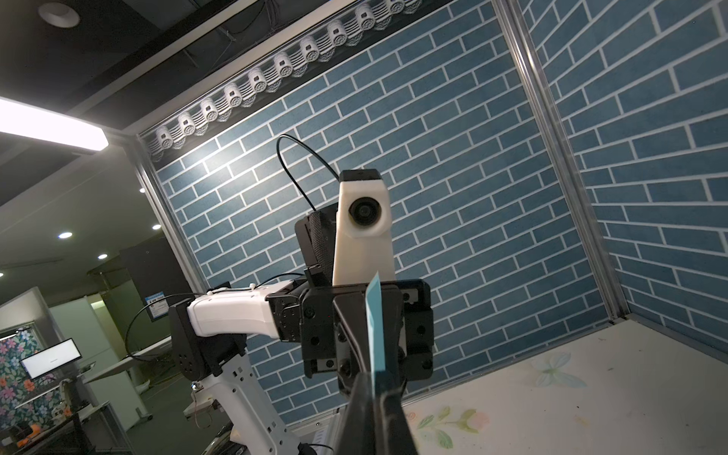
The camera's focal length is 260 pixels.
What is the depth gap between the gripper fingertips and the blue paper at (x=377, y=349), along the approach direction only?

1.2 cm

